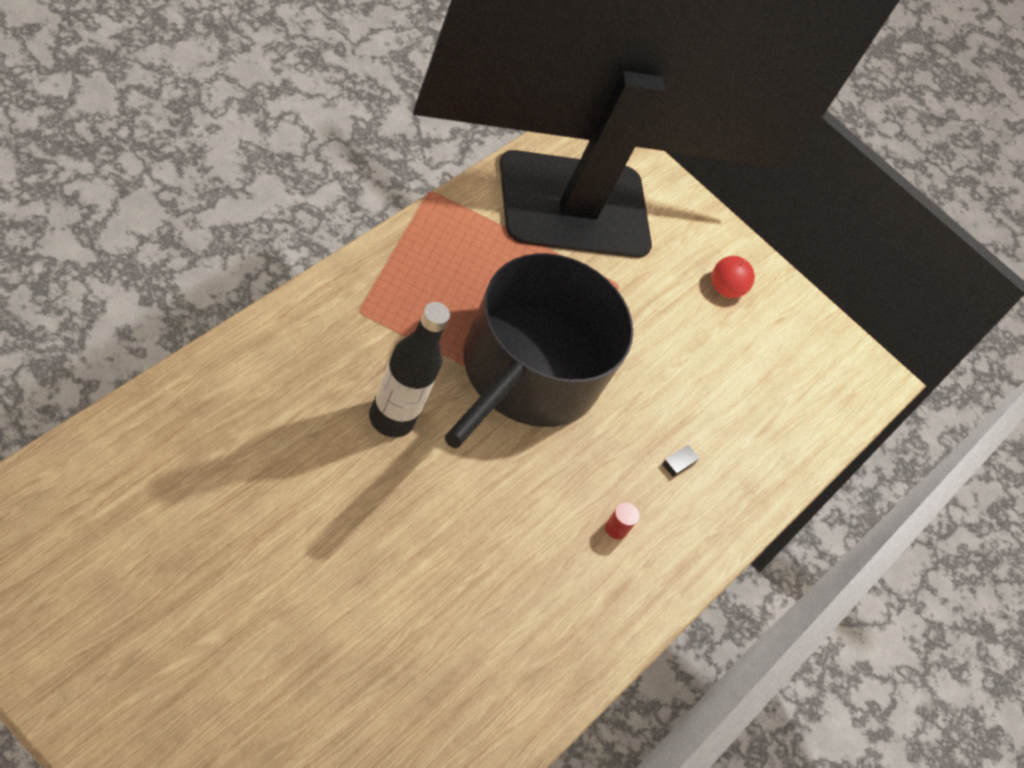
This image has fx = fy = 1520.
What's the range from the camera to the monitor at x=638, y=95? 1.98 metres
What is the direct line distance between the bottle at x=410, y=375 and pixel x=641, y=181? 0.63 metres
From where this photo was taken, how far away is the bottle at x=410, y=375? 1.79 metres
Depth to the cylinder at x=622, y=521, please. 1.89 metres
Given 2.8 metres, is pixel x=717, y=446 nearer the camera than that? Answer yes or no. yes
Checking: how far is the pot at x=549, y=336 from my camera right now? 2.06 metres
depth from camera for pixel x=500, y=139 3.39 metres
